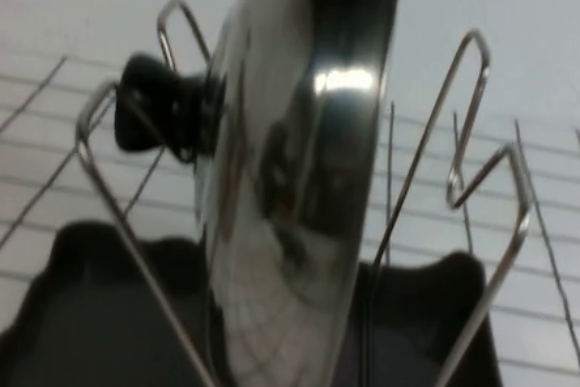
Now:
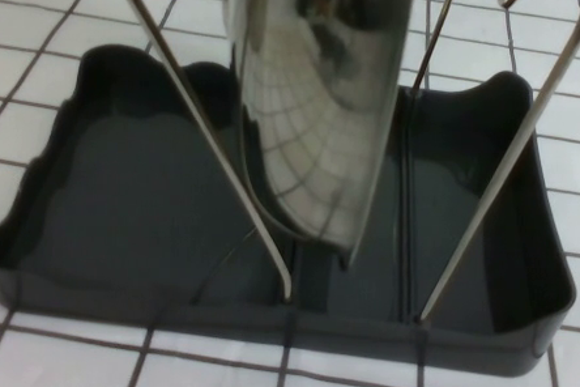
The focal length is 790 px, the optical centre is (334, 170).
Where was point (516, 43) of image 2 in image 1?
[472, 219]
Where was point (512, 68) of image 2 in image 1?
[468, 244]
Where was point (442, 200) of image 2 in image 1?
[401, 372]
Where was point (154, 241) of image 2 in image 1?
out of view
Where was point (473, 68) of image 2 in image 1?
[432, 240]
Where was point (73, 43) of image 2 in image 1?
[49, 217]
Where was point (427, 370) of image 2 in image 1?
out of view
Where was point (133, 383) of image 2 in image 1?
out of view
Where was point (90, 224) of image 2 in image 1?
out of view
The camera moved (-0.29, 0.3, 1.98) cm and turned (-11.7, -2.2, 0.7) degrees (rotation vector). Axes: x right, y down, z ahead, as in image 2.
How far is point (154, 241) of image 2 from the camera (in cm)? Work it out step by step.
Match in image 1: out of view, so can't triangulate
Depth by eye ≈ 31.4 cm
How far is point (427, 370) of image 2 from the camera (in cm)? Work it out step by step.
Match in image 1: out of view, so can't triangulate
Depth by eye ≈ 28.6 cm
